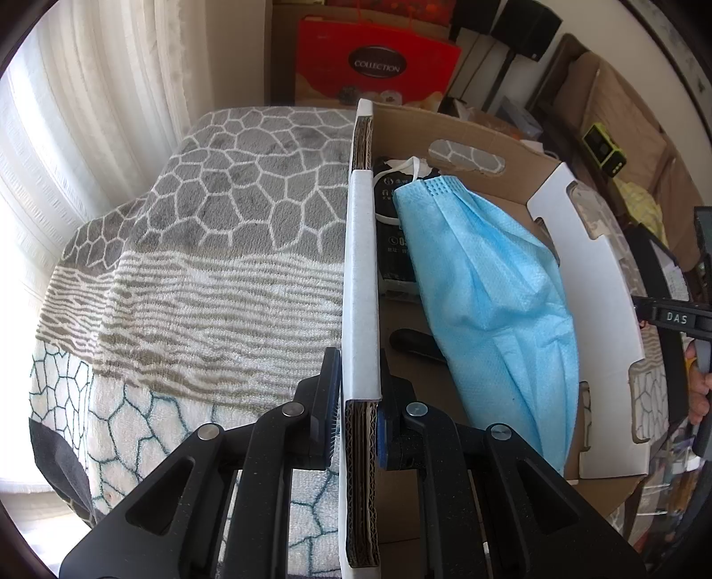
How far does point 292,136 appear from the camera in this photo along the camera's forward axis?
0.21 meters

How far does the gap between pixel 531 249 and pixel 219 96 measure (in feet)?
1.19

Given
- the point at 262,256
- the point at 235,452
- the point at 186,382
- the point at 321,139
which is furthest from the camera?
the point at 321,139

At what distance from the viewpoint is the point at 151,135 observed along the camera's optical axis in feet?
0.74

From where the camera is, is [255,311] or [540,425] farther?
[255,311]

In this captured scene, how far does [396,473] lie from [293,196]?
181 mm

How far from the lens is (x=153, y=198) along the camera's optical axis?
0.17 metres

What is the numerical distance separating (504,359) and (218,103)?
1.245 ft

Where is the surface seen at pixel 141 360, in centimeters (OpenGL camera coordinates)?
(-12.2, -4.2, -11.8)

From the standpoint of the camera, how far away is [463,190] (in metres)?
0.12

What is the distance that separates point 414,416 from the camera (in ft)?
0.24

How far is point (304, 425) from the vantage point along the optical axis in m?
0.07

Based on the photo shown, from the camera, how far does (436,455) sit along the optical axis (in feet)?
0.19

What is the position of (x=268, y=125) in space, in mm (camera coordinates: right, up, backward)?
(-80, 151, -216)

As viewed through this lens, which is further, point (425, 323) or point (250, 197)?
point (250, 197)

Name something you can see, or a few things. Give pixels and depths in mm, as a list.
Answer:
- box wall (361, 276): 87 mm
- blue face mask (490, 290): 101 mm

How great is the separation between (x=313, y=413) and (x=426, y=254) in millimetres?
80

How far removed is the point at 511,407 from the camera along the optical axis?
9.1 cm
